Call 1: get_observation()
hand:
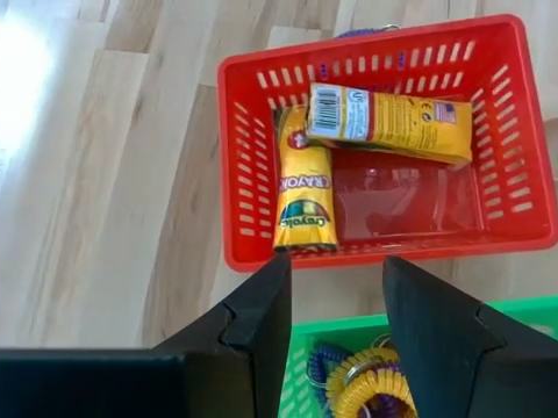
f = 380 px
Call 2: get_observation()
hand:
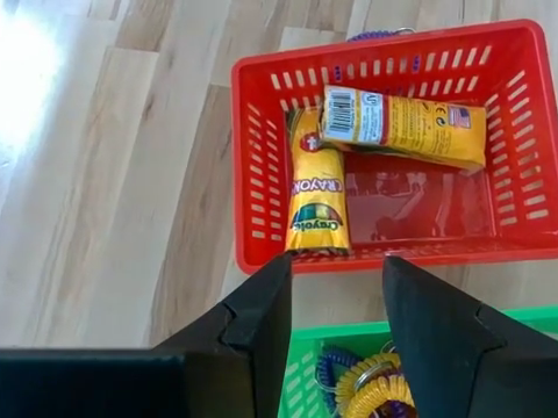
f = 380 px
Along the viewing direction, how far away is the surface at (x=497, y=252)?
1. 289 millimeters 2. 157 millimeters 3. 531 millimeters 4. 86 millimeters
2

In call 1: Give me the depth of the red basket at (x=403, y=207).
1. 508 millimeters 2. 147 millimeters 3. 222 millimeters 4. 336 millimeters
3

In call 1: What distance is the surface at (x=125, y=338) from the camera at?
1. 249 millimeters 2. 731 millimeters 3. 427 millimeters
1

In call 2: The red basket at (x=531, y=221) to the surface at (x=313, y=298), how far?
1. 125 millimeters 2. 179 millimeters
1

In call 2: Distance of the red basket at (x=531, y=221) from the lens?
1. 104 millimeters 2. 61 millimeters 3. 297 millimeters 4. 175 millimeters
4

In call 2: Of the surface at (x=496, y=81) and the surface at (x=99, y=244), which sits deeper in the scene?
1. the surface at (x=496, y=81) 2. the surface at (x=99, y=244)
2

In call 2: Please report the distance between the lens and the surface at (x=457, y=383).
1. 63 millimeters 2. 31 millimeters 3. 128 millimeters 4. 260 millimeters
1

